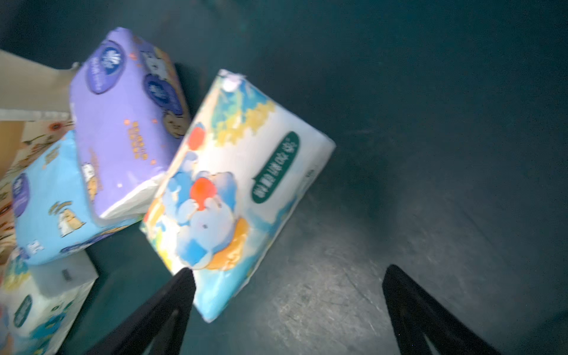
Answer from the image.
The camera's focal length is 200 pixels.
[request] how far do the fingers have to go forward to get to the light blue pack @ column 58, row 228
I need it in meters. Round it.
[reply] 0.09 m more.
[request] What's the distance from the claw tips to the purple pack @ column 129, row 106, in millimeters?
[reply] I'd put it at 190 mm.
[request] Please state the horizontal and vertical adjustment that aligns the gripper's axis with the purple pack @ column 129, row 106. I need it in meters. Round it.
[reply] The gripper should go 0.14 m left and 0.06 m up.
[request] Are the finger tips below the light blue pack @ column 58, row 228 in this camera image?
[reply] Yes.
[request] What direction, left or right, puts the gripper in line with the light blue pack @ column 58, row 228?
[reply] Should be left.
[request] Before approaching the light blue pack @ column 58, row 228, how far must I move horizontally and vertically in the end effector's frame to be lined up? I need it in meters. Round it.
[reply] Go 0.23 m left and 0.05 m down.
